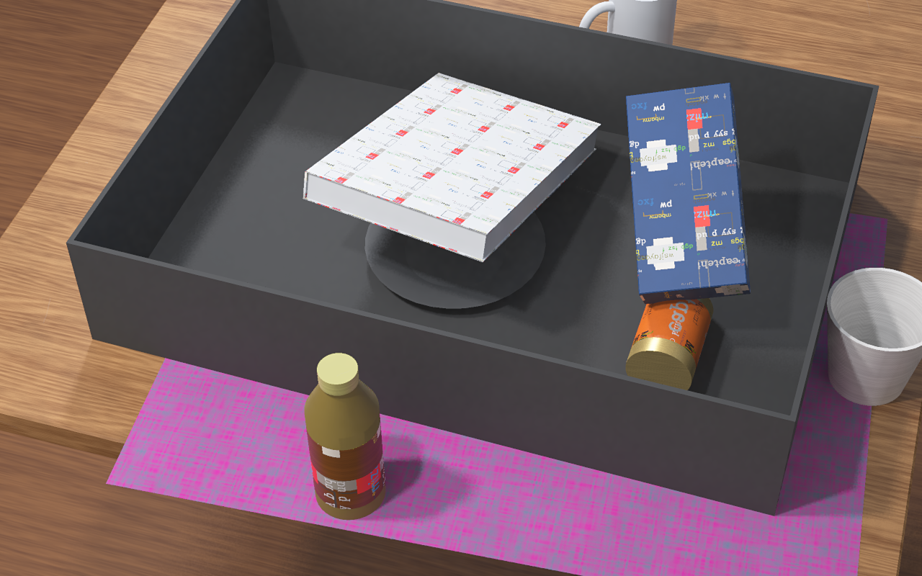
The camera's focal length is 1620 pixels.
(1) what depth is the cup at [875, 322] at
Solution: The cup at [875, 322] is at a depth of 1.38 meters.
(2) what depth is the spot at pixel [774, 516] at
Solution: The spot at pixel [774, 516] is at a depth of 1.28 meters.
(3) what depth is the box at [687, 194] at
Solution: The box at [687, 194] is at a depth of 1.35 meters.
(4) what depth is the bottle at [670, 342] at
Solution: The bottle at [670, 342] is at a depth of 1.33 meters.
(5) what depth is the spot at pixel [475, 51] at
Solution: The spot at pixel [475, 51] is at a depth of 1.57 meters.
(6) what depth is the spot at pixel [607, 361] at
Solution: The spot at pixel [607, 361] is at a depth of 1.39 meters.
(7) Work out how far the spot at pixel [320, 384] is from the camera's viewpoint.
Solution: The estimated depth of the spot at pixel [320, 384] from the camera is 1.19 meters.
